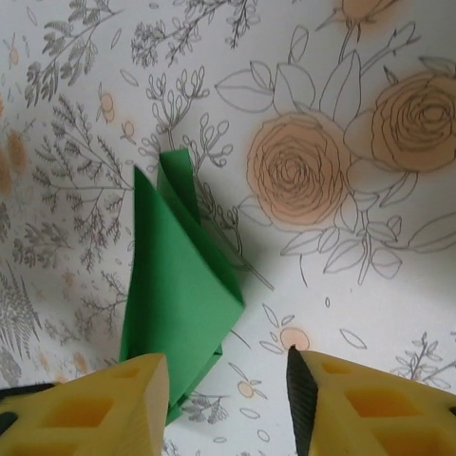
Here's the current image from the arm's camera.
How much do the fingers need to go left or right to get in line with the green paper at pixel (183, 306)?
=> Probably 18 millimeters left.
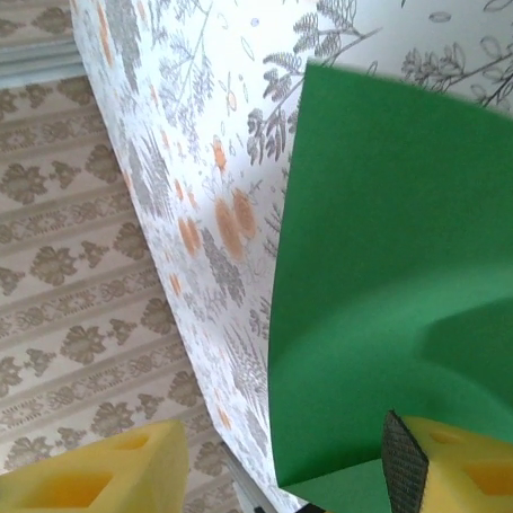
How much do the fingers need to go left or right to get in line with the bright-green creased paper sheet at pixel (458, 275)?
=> Probably 38 millimeters right.
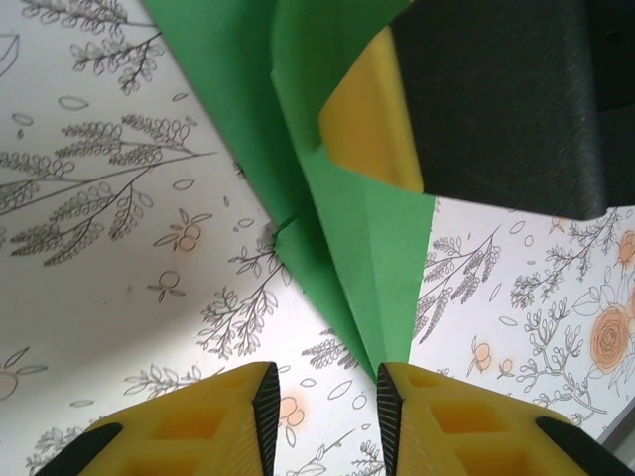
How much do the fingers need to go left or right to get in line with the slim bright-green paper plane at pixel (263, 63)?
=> Probably 21 millimeters left.
